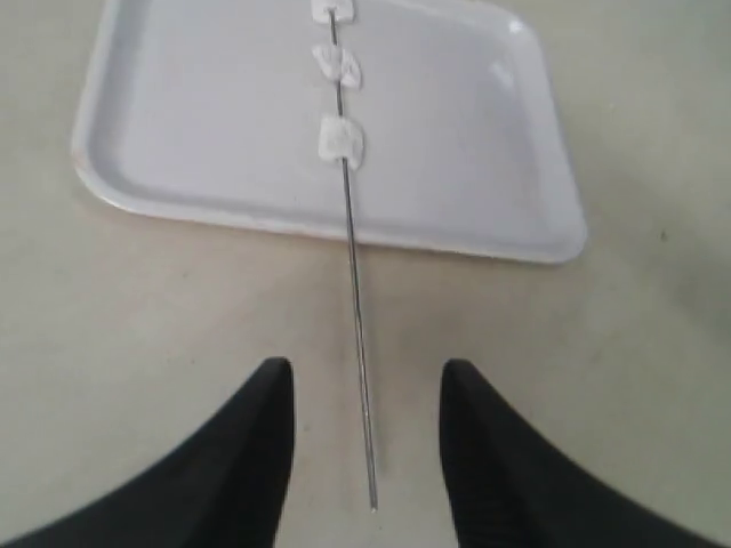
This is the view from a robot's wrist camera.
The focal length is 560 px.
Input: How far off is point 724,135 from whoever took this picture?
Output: Estimated at 43.3 cm.
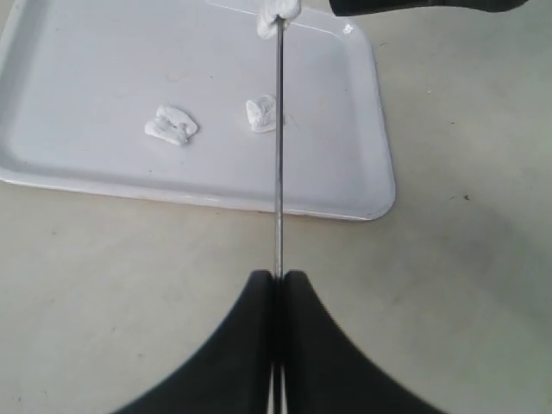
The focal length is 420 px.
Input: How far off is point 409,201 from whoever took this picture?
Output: Estimated at 31.3 cm.
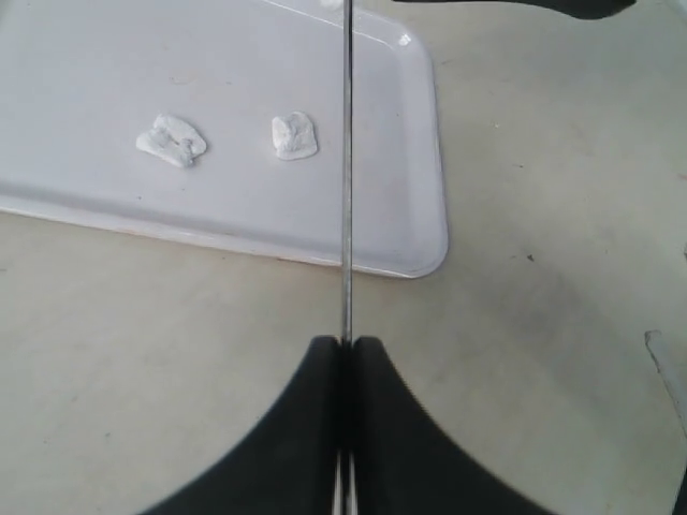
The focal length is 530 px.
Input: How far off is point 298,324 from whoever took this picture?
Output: Estimated at 25.5 cm.
